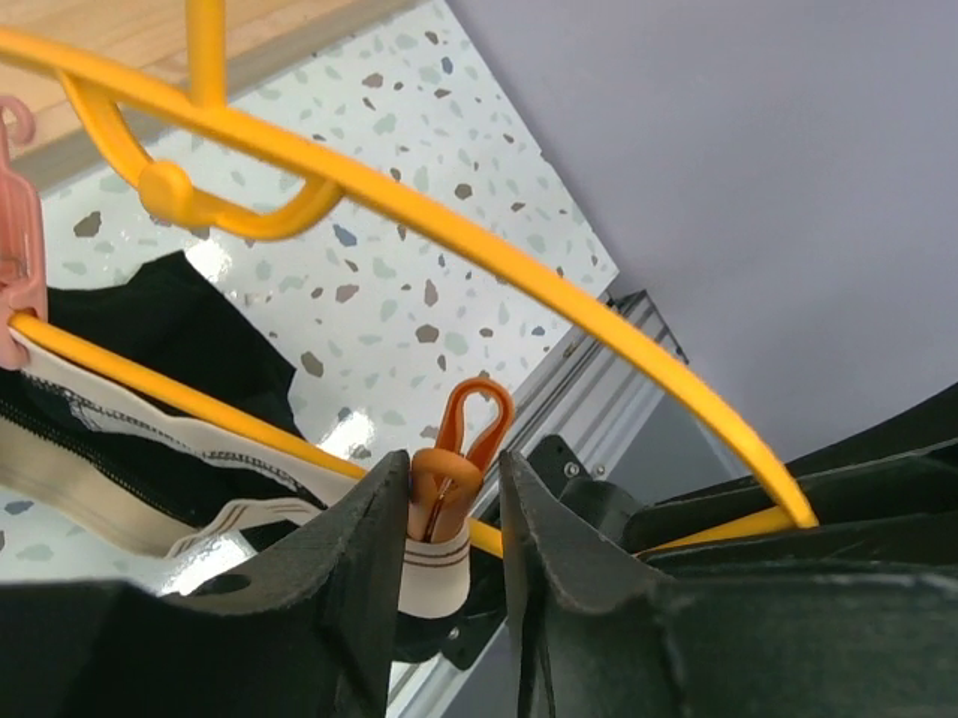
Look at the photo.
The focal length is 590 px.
Q1. After going 30 mm forward, am I still short of the pink clip at (21,216)? Reply YES or NO.
A1. YES

Q2. Side of the pink clip at (21,216) with respect to the end effector: left or right? Tell me briefly.
A2. Easy: left.

Q3. Please report the distance between the lens and the orange clip at (446,477). Tell me briefly.
A3. Approximately 144 mm.

Q4. Tell me the sideways distance I'd have to cover to line up with the orange clip at (446,477). Tell me briefly.
A4. Probably 2 mm left.

